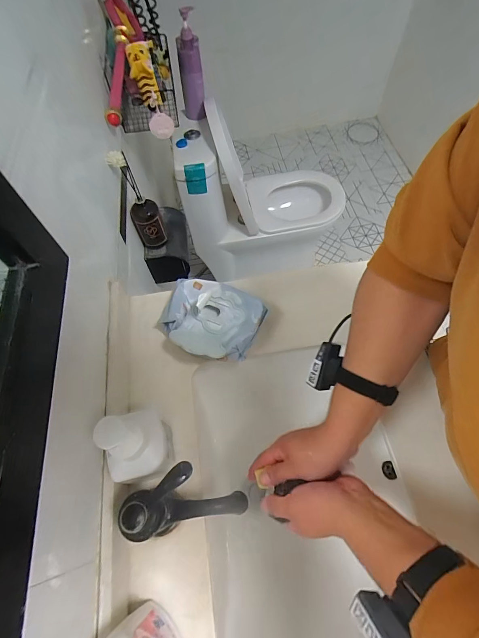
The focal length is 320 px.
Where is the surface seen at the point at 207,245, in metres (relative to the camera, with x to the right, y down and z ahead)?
(-0.143, -0.328, 1.440)

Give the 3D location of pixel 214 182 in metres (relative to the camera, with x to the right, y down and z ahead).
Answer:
(-0.091, -0.493, 1.171)

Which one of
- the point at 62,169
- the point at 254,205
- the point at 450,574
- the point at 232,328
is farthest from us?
the point at 254,205

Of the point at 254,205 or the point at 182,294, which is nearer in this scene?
the point at 182,294

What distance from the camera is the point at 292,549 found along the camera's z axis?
57.0 cm

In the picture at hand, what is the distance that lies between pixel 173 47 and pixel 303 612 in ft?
4.695

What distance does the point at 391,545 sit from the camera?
32.6 cm

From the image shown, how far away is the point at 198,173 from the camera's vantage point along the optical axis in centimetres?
111.5

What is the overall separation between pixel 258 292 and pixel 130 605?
0.520 meters

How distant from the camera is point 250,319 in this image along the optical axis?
588 millimetres

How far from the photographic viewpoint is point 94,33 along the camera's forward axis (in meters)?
0.903

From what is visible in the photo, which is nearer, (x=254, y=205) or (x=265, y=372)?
(x=265, y=372)

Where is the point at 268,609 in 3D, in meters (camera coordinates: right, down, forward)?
(0.044, 0.447, 0.498)

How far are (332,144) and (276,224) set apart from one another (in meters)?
1.489

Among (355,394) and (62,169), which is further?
(62,169)

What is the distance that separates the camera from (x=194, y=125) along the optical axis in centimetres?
120.7

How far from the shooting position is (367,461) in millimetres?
584

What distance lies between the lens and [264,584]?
52.8cm

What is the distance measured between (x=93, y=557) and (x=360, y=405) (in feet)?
1.269

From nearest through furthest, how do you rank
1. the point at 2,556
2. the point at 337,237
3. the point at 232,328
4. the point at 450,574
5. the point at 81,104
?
the point at 450,574, the point at 2,556, the point at 232,328, the point at 81,104, the point at 337,237

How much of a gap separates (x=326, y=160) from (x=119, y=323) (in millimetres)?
2345

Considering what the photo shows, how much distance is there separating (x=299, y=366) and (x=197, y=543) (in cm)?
33.1

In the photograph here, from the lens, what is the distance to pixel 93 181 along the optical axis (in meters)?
1.077
